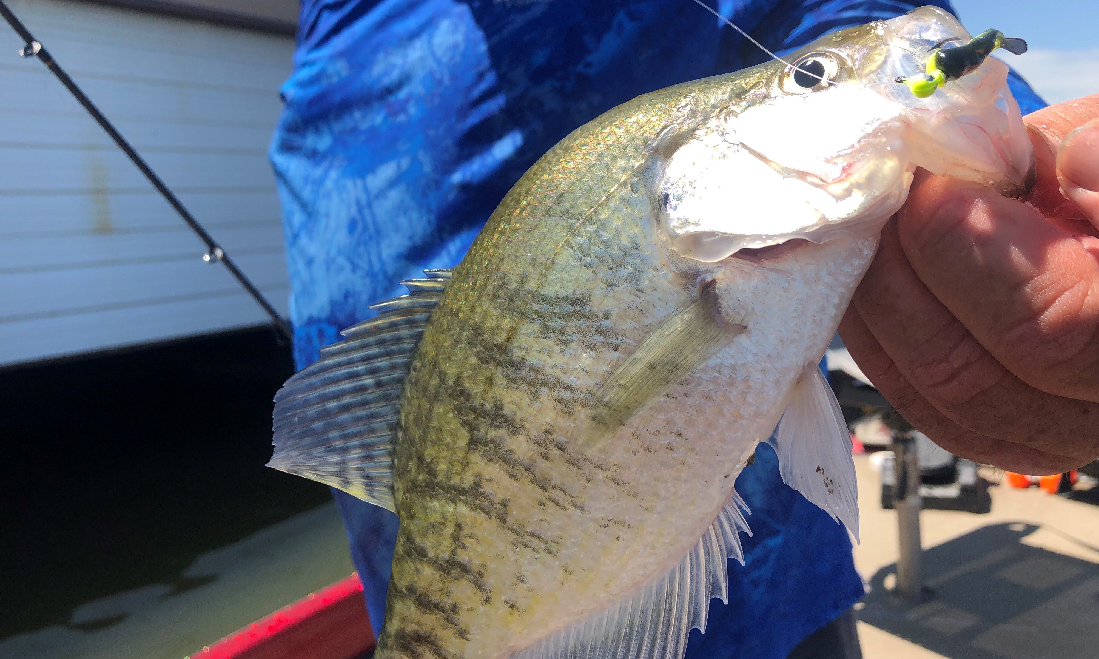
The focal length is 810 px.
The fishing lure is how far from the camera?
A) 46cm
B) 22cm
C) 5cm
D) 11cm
B
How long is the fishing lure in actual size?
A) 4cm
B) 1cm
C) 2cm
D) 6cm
A
